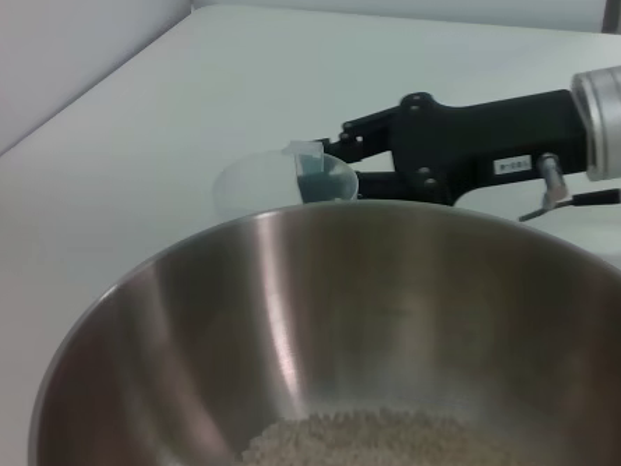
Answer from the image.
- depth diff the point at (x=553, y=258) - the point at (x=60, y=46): -0.297 m
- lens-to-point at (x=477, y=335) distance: 0.373 m
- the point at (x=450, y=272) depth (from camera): 0.374 m
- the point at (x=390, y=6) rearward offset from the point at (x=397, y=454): 0.426 m
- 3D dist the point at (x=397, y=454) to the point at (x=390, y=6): 0.527 m
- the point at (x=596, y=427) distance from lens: 0.337 m
